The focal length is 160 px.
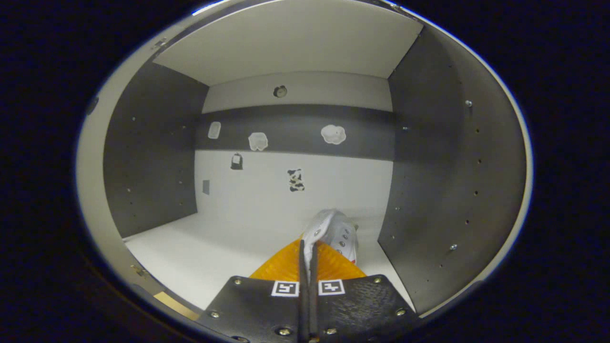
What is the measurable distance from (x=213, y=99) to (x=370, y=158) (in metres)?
0.429

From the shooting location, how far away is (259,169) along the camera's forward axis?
31.3 centimetres

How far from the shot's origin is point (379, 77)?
0.856 feet

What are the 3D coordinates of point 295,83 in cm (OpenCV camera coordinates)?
(-2.5, -23.7, 28.7)

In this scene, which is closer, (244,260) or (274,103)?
(244,260)

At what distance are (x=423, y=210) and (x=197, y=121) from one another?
528 millimetres

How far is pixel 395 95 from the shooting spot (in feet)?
0.775

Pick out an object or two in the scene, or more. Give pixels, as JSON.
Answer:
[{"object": "white canvas shoe", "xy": [333, 233]}]

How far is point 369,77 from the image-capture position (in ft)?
0.865

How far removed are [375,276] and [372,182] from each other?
242 mm

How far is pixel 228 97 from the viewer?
307mm

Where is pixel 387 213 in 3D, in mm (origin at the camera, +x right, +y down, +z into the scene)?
(168, 90, 274)

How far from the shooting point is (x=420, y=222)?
0.152m

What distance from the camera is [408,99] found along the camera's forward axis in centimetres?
18.7

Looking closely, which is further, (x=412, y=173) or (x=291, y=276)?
(x=412, y=173)

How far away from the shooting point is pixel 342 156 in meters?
0.285

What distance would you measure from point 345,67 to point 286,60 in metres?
0.135

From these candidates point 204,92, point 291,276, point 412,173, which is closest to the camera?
point 291,276
